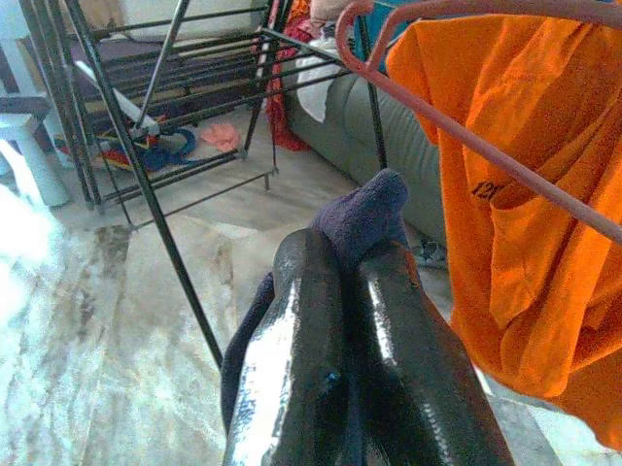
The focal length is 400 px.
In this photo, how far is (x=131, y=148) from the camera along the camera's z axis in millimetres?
567

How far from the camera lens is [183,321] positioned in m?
0.914

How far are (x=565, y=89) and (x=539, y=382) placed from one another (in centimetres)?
31.4

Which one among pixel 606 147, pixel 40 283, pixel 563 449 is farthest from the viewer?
pixel 40 283

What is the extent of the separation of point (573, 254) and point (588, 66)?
0.562ft

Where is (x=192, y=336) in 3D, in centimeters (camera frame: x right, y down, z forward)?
(-27.1, 23.4, 88.6)

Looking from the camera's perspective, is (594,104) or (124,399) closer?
(594,104)

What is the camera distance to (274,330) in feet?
0.206

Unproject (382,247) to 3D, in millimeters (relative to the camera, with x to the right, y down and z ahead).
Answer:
(14, 3, 81)

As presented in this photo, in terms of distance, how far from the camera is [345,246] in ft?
0.268

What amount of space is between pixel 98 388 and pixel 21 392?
14.6cm

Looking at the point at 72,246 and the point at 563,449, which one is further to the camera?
the point at 72,246

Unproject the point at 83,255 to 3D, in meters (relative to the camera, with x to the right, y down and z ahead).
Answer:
(-0.620, 0.064, 1.058)

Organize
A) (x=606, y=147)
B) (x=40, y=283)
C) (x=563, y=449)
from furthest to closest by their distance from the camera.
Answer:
(x=40, y=283)
(x=563, y=449)
(x=606, y=147)

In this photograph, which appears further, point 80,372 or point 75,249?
point 75,249

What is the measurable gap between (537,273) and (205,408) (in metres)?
0.643

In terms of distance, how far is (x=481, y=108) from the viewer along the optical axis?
15.46 inches

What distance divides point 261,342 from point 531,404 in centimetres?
94.1

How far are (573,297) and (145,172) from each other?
574 millimetres

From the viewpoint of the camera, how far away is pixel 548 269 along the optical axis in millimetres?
412

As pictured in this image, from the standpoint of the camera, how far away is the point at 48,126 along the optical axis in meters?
1.146

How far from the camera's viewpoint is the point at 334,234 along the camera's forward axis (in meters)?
0.085

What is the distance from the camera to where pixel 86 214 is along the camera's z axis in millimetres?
1188
